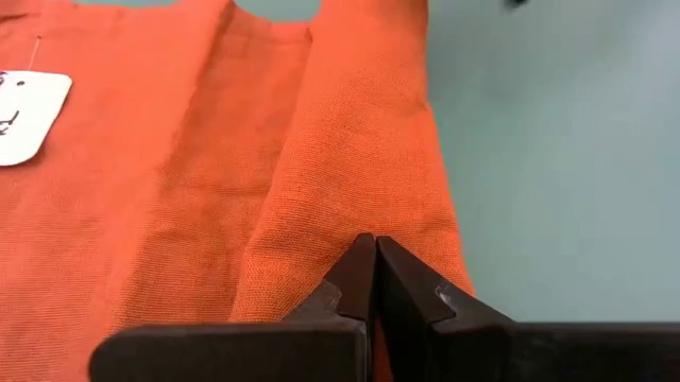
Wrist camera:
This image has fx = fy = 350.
The camera is separated from the towel at pixel (351,202) by 12.0 cm.
Relative to the camera, the point at (34,189) sits at a depth of 14.0 cm.
The distance from the point at (34,189) to the point at (642,250) is 22.7 cm.
From the lens, the point at (417,116) is about 13.6 cm away.
The distance separating the point at (544,39) and the towel at pixel (351,202) is roughly 12.0 cm.
Given the point at (544,39) and the point at (642,250), the farther one from the lens is the point at (544,39).
From the lens, the point at (49,277) is about 12.7 cm away.
